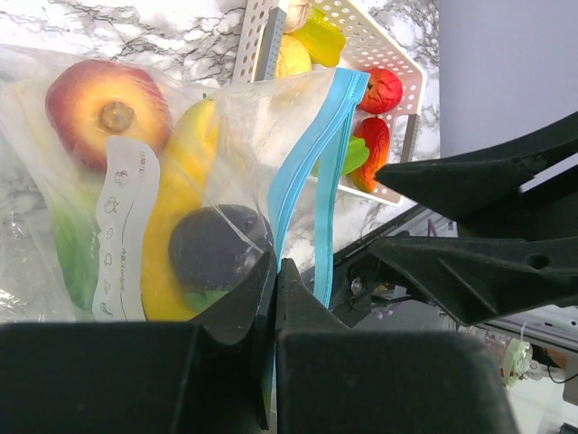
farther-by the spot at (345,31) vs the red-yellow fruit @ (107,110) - 8.7in.
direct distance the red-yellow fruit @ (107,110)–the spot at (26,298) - 7.2in.
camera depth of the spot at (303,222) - 20.1in.
